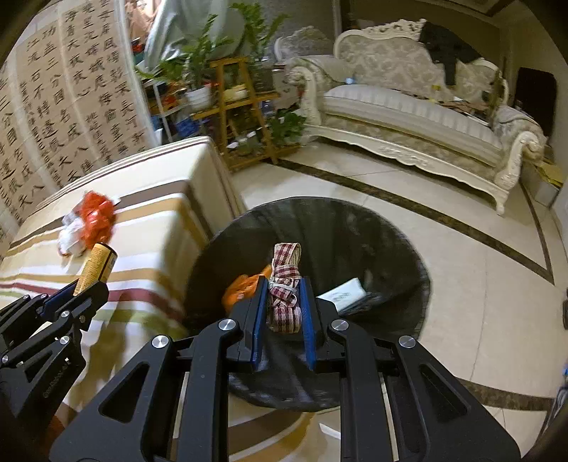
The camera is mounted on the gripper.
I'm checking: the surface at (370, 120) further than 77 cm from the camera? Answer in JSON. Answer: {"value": true}
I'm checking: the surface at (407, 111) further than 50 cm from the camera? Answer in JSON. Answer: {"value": true}
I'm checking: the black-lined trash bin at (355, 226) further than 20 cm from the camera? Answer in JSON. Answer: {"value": true}
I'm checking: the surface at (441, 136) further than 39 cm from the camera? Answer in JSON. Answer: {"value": true}
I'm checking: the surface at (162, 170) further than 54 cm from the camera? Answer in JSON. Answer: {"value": false}
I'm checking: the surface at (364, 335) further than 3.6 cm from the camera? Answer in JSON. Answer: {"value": true}
